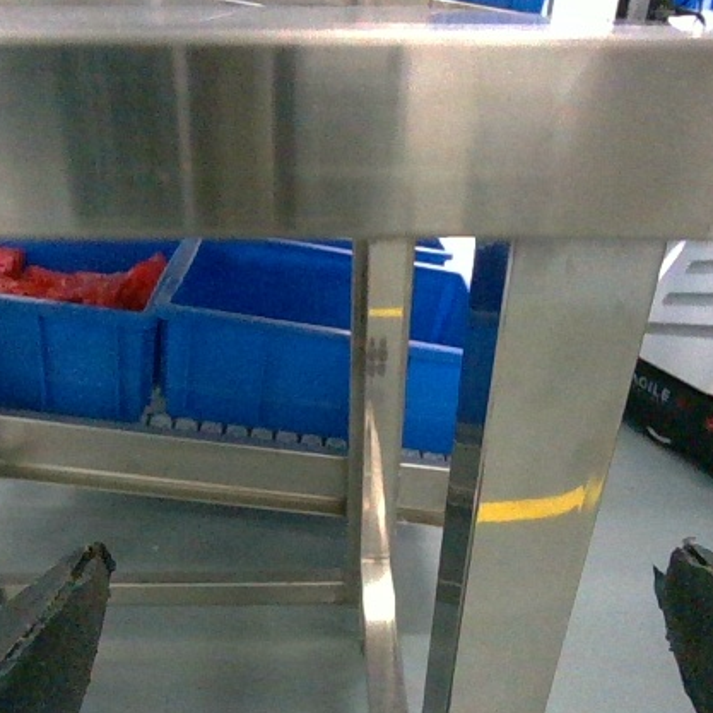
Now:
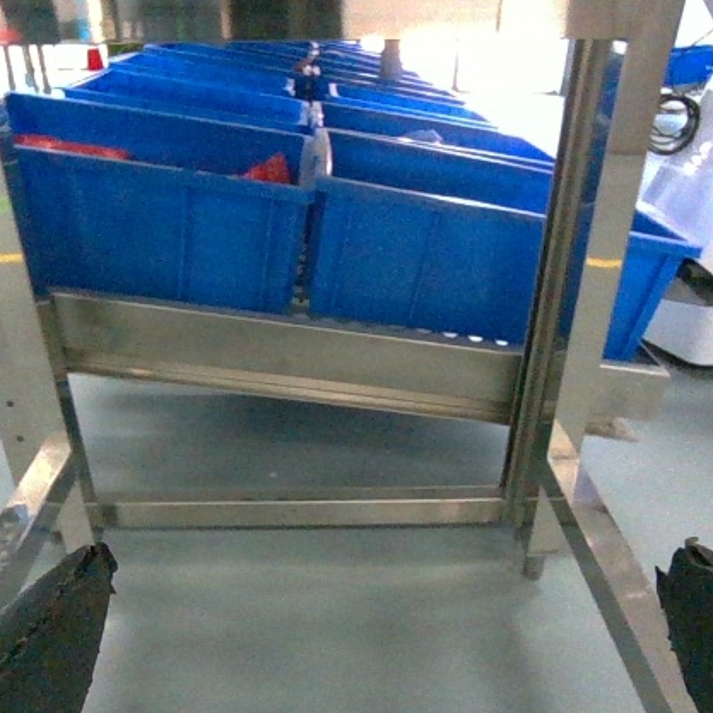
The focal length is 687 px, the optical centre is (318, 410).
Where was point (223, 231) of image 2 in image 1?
[76, 351]
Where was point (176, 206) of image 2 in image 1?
[32, 330]
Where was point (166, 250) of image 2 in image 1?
[28, 366]
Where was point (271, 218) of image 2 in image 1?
[118, 340]
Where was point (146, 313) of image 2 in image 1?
[7, 424]
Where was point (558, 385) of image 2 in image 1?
[361, 500]
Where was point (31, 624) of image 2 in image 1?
on the gripper
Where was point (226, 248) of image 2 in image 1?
[81, 364]
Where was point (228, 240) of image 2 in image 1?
[82, 357]
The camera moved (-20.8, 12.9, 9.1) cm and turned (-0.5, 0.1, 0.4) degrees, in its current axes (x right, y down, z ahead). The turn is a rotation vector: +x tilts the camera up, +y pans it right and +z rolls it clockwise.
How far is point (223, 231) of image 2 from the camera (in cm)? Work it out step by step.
In image 1: (76, 351)
Lens distortion: small
With the camera's turn undone = (76, 351) rotated by (0.5, -0.1, -0.4) degrees = (74, 347)
Shift in x = 74 - 223 = -149 px
Pixels from centre = 74 - 318 = -244 px
Depth = (focal length × move right - pixels from centre × move ahead) / shift = (687 × (-20.8) - (-244) × 9.1) / (-149) = (-14289.6 - (-2220.4)) / (-149) = -12069.2 / (-149) = 81.0 cm
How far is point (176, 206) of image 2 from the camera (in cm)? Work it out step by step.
In image 1: (32, 330)
Lens distortion: small
With the camera's turn undone = (32, 330) rotated by (0.5, -0.1, -0.4) degrees = (30, 326)
Shift in x = 30 - 176 = -146 px
Pixels from centre = 30 - 318 = -288 px
Depth = (focal length × move right - pixels from centre × move ahead) / shift = (687 × (-20.8) - (-288) × 9.1) / (-146) = (-14289.6 - (-2620.8)) / (-146) = -11668.8 / (-146) = 79.9 cm
